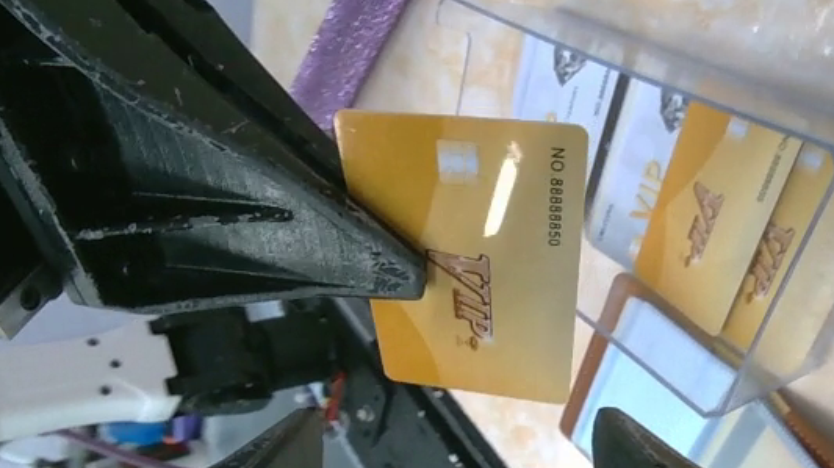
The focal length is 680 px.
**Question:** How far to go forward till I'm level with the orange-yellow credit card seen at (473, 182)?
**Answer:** about 0.040 m

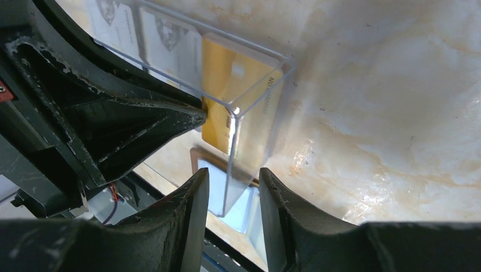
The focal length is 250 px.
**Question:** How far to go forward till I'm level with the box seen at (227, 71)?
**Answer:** about 0.054 m

